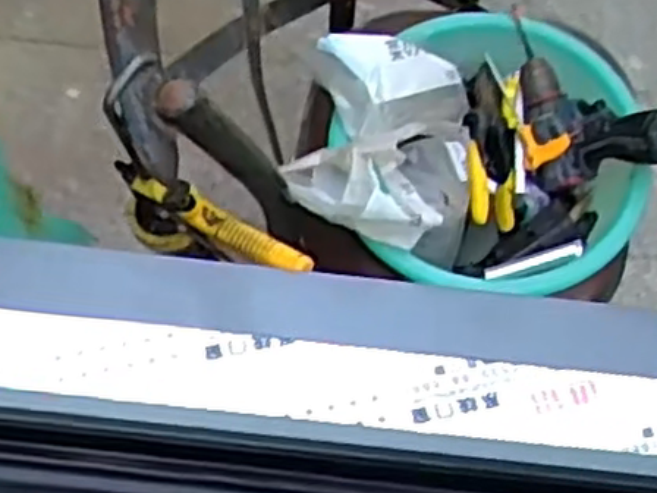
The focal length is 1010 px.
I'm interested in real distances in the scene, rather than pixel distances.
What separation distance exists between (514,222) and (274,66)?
76.4cm

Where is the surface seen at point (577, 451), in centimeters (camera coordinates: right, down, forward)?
(7.4, 6.1, 30.0)

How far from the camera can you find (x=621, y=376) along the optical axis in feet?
0.979

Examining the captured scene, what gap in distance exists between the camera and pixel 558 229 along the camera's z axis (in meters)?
1.005

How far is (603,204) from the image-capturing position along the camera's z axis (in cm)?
104.1

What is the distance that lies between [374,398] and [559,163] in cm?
79.5

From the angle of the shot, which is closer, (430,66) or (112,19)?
(112,19)

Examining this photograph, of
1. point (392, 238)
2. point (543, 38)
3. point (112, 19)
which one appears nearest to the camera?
point (112, 19)

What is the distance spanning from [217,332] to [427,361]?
0.207 feet

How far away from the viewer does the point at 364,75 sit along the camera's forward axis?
0.984 metres

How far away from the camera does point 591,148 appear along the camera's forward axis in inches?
40.17

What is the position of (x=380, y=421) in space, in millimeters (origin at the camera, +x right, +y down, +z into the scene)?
(15, 51, 294)

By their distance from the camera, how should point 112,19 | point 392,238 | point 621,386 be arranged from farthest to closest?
point 392,238 > point 112,19 > point 621,386

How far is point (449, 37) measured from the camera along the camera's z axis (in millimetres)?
1077

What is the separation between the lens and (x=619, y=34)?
179.4 cm

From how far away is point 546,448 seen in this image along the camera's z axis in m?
0.300

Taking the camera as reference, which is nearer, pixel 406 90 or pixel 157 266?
pixel 157 266

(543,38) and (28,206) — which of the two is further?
(543,38)

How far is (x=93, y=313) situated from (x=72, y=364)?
0.052 ft

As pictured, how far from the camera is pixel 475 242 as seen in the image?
1.031m

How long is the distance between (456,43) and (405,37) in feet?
0.265

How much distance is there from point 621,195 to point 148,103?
0.535 m

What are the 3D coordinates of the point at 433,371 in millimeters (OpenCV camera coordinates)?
(31, 37, 300)
